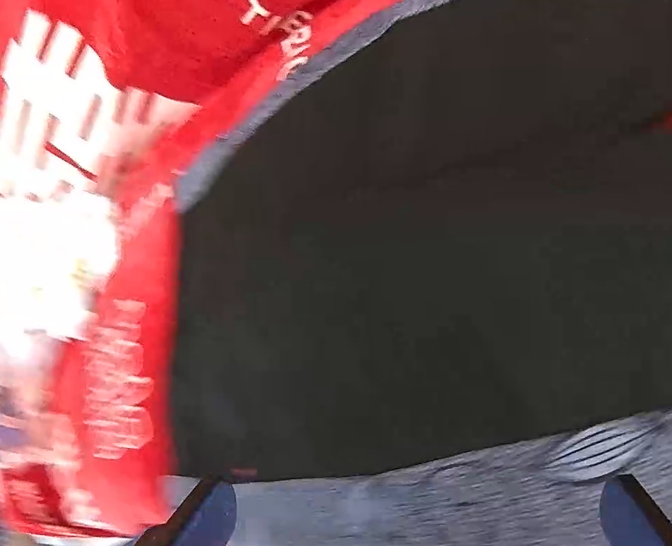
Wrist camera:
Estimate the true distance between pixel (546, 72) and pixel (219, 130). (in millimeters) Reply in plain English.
The distance from pixel (546, 72) to pixel (219, 130) is 358 millimeters.

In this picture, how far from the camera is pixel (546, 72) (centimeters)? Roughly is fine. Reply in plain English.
Relative to the camera, pixel (546, 72) sits at a depth of 19 centimeters.

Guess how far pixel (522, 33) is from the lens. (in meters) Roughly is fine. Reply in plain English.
Looking through the camera, pixel (522, 33) is about 0.20 meters away.

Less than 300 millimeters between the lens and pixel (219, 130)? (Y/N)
N.

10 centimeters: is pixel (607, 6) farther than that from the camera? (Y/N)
Y.

